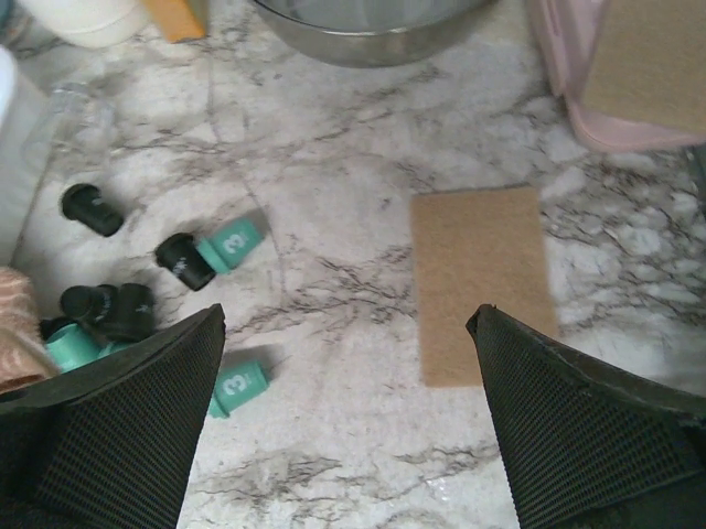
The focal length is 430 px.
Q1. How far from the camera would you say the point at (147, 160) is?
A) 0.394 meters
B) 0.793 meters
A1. A

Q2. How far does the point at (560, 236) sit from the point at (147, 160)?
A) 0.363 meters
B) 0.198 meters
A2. A

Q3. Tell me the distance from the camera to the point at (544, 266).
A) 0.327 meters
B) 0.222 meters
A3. A

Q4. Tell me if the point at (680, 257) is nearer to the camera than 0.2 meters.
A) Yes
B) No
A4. B

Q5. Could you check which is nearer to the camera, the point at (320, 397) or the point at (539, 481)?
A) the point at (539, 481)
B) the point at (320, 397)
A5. A

